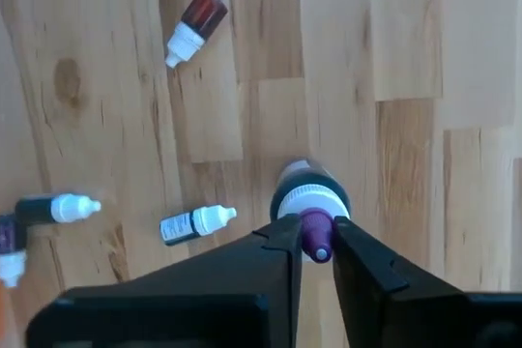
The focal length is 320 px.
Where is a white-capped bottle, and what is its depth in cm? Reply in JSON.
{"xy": [188, 226], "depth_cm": 19.5}
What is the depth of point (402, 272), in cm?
6.6
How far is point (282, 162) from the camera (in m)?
0.20
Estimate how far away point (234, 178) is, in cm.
20.6
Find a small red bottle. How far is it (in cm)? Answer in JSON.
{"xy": [193, 18], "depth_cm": 17.8}
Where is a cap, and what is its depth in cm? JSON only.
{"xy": [211, 217], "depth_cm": 19.8}
